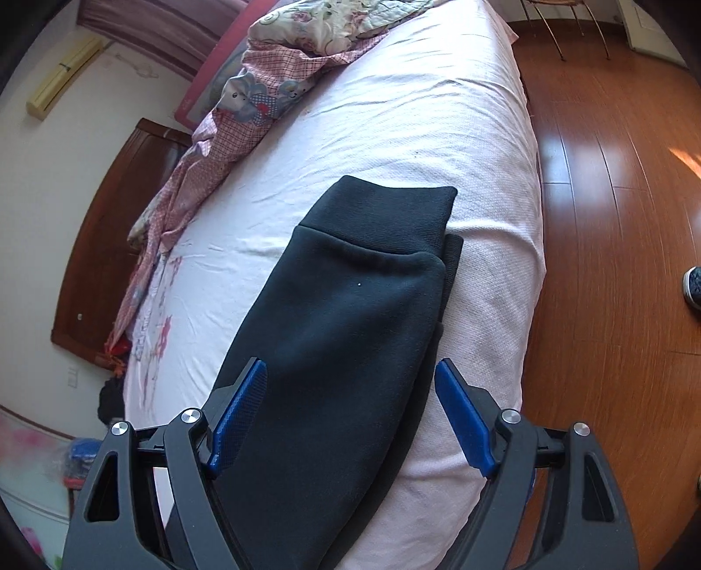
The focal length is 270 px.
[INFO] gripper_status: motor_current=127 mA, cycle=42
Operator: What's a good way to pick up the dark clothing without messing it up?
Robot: Support it from underneath, keeping the layers together.
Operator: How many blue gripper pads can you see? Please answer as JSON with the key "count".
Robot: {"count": 2}
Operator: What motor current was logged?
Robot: 127 mA
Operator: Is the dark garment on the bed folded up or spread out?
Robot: It is folded up and lying flat on the bed.
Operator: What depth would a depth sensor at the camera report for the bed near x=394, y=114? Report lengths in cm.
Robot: about 22.1 cm
